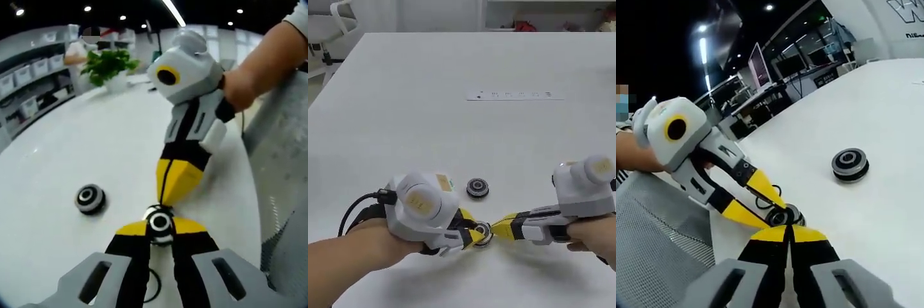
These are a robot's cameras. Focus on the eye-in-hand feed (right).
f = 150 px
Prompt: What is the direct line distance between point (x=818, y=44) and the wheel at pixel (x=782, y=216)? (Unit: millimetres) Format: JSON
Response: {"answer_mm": 4034}

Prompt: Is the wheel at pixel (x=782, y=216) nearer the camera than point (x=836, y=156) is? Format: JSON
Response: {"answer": true}

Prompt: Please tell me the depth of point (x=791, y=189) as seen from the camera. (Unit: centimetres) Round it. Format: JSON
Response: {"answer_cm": 19}

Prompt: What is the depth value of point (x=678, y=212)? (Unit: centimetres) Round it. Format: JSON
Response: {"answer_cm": 22}

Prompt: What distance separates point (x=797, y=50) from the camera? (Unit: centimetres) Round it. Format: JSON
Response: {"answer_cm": 331}

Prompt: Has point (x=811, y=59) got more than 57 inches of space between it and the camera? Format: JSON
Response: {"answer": true}

